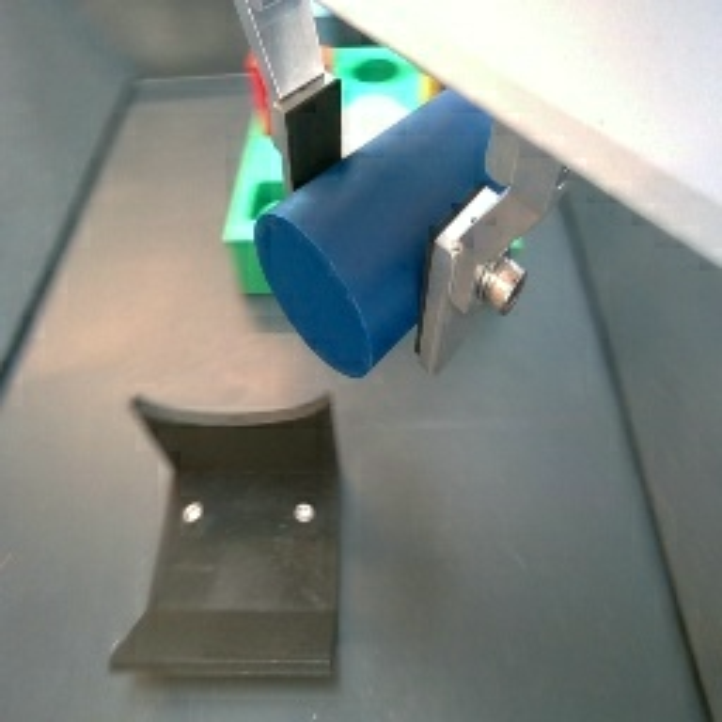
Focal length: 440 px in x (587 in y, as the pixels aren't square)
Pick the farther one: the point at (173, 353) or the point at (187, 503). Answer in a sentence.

The point at (173, 353) is more distant.

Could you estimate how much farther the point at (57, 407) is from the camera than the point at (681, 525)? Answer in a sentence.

My estimate is 81 mm.

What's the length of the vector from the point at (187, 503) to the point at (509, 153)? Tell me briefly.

Looks like 277 mm.

